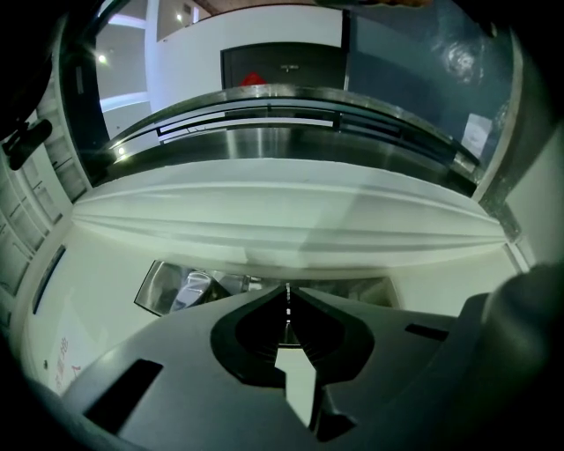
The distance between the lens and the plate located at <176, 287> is 13.0 centimeters.
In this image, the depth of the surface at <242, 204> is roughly 16.2 centimeters.
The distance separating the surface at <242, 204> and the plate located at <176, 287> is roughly 13.7 centimeters.
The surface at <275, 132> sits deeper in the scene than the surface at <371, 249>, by 16.7 centimeters.
